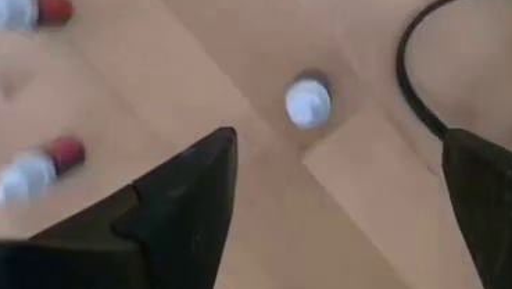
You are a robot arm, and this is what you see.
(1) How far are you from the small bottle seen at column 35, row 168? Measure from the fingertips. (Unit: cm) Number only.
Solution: 15.5
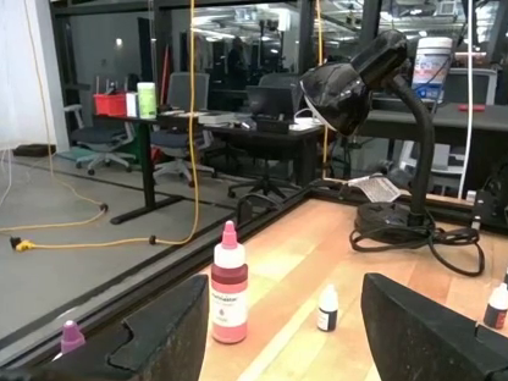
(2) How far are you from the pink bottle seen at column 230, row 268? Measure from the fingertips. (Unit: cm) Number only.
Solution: 24.8
